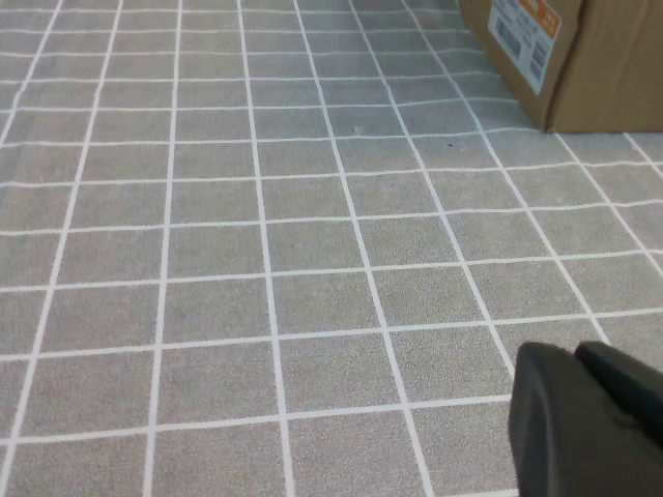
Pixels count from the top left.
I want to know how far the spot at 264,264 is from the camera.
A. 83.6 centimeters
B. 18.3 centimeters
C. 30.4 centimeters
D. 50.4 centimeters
C

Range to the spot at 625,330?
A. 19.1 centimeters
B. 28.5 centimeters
B

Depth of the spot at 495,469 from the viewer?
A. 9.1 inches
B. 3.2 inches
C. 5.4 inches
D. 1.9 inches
A

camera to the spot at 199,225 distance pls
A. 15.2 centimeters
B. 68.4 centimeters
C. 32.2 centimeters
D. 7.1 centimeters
C

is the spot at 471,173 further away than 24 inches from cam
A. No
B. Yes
A

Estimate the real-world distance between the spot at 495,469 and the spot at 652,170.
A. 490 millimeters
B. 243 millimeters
B

